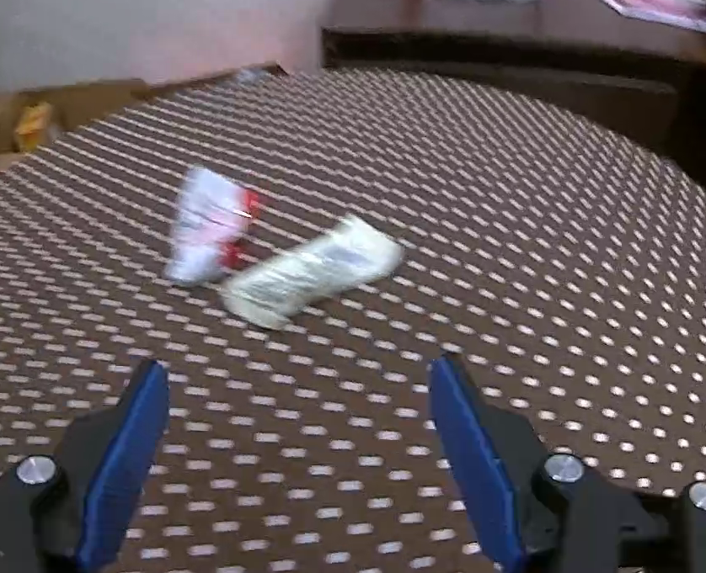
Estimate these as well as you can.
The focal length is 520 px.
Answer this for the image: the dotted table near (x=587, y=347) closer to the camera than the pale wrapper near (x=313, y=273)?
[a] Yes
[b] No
a
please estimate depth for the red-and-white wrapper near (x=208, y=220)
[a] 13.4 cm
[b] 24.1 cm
b
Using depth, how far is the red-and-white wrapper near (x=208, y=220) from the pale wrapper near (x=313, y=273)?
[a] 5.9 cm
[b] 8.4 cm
a
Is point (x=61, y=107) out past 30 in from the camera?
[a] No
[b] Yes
b
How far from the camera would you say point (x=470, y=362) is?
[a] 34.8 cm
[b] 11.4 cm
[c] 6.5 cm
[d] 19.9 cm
d
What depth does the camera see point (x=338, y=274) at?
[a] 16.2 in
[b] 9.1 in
b
